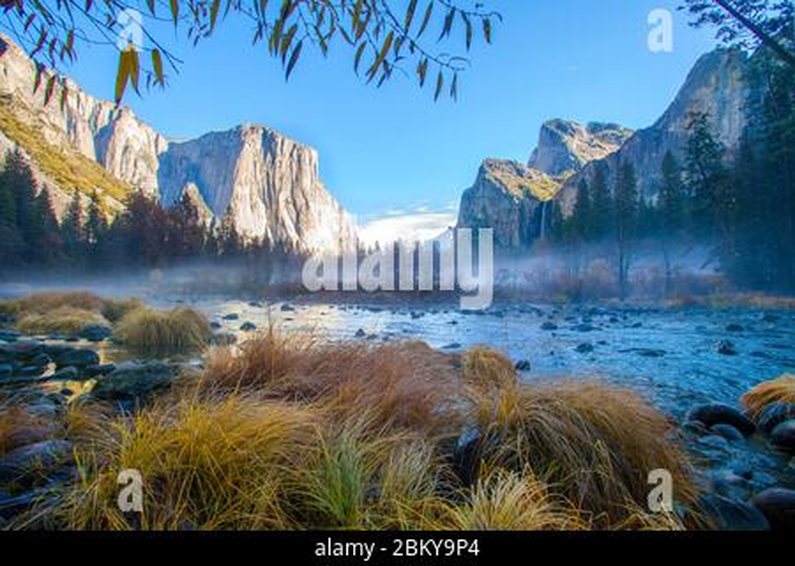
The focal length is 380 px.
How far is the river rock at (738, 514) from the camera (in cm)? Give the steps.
Edges: (700, 505), (769, 524)
Real size ≈ 37.1 cm
Size in the image = √((769 − 700)² + (524 − 505)²) = 72 px
Distance from the camera = focal length × real size ÷ size in the image = 380 × 37.1 ÷ 72 = 195.8 cm
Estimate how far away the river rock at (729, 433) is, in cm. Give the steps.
Edges: (712, 425), (743, 441)
Real size ≈ 31.0 cm
Size in the image = √((743 − 712)² + (441 − 425)²) = 35 px
Distance from the camera = focal length × real size ÷ size in the image = 380 × 31.0 ÷ 35 = 336.6 cm
